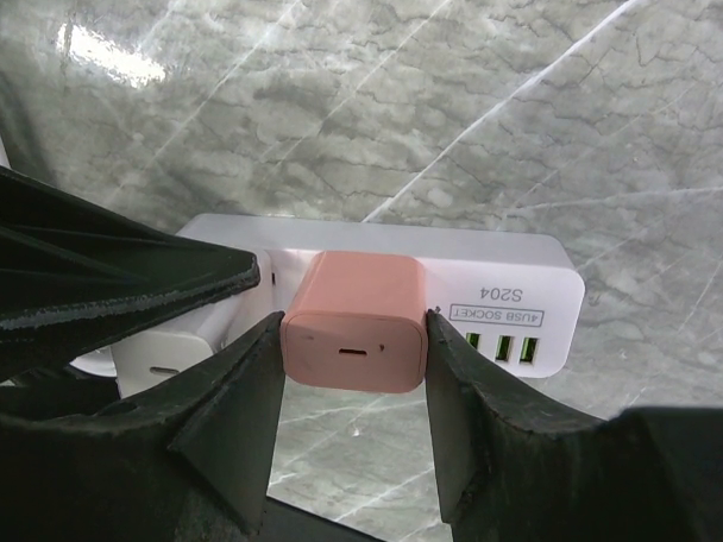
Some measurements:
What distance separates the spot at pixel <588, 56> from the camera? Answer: 15.7 centimetres.
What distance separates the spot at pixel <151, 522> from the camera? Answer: 6.5 centimetres.
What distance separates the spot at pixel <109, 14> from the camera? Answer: 16.8 centimetres.
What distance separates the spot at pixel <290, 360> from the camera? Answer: 13.8 centimetres.
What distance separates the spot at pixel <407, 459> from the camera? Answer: 25.1 centimetres.
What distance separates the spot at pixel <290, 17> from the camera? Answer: 16.2 centimetres.
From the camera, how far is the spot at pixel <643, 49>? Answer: 15.5 centimetres.
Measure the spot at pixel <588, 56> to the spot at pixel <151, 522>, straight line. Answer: 17.9 centimetres.
